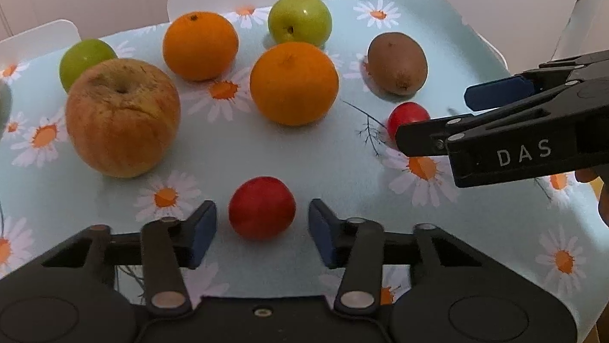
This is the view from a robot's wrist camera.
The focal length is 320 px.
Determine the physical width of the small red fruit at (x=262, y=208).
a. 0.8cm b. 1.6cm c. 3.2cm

c

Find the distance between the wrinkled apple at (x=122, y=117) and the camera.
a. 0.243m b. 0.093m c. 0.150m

c

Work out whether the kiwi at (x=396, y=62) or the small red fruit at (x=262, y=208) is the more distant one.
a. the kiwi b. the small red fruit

a

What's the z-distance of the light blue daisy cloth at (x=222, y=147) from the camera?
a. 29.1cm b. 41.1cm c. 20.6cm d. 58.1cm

c

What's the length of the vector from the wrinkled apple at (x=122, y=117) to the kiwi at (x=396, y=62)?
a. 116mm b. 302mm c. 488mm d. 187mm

d

